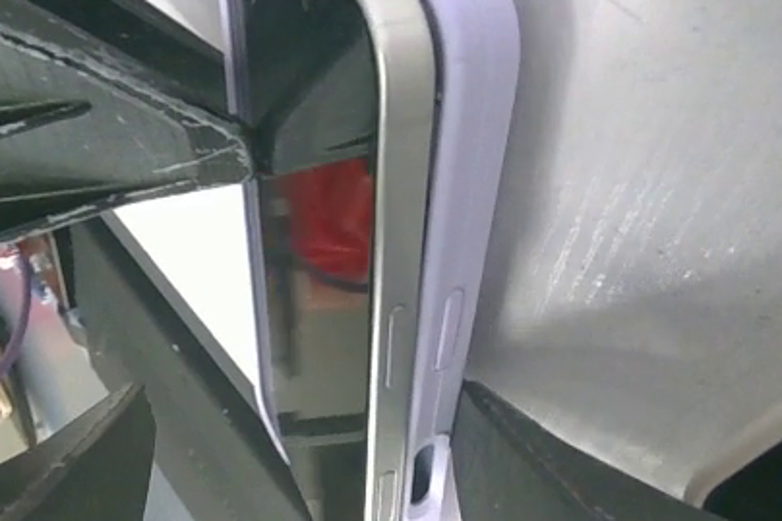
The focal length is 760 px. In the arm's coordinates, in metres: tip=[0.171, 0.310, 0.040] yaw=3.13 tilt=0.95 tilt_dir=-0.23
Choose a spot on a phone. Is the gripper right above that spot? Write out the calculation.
Phone: at (372, 57)
Spot straight below the gripper: (413, 336)
Gap right in the picture: about 0.013 m (measured in the arm's xy plane; from this camera angle, the point appears left of the landing spot)
Gap up in the picture: about 0.073 m
Picture right, in the arm's axes = (cos(yaw), sin(yaw)) = (cos(3.13), sin(3.13)) = (-1.000, 0.012)
Picture up, in the arm's axes = (-sin(yaw), cos(yaw)) = (-0.012, -1.000)
Move = gap right * picture right + gap up * picture up = 0.013 * (-1.000, 0.012) + 0.073 * (-0.012, -1.000) = (-0.014, -0.073) m
New position = tip + move = (0.171, 0.310) + (-0.014, -0.073) = (0.157, 0.237) m
Length of the move = sqrt((-0.014)^2 + (-0.073)^2) = 0.074 m
Lined up (within 0.02 m)? 0.074 >= 0.02, so no
